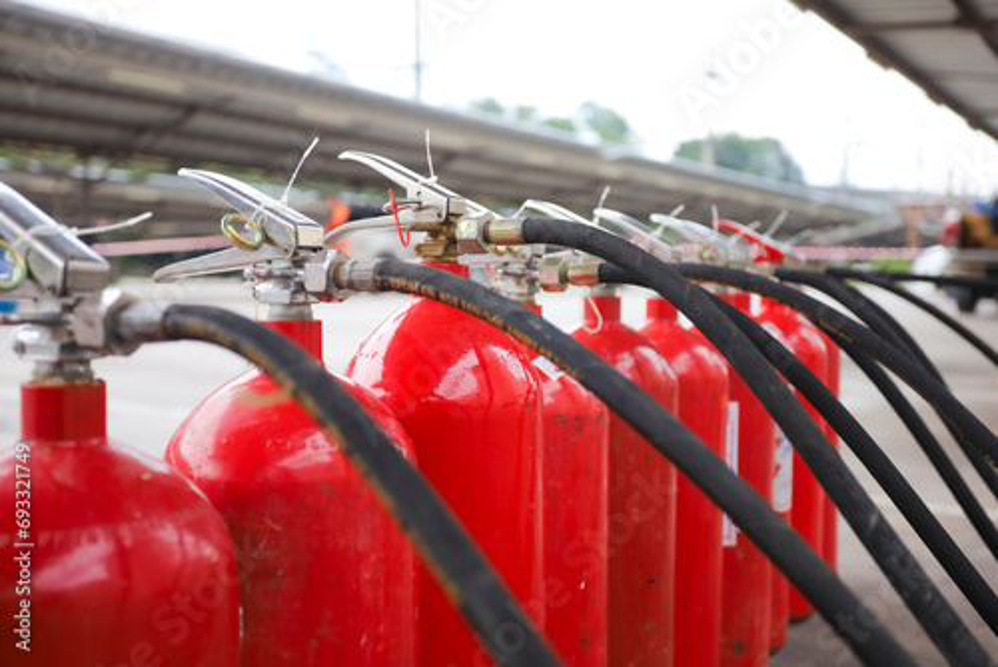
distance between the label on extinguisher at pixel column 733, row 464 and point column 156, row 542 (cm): 88.0
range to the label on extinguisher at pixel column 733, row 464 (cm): 172.2
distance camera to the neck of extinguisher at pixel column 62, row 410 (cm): 102.1
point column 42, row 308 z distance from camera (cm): 102.9
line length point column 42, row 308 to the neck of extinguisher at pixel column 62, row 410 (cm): 7.3
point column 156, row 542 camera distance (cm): 100.0
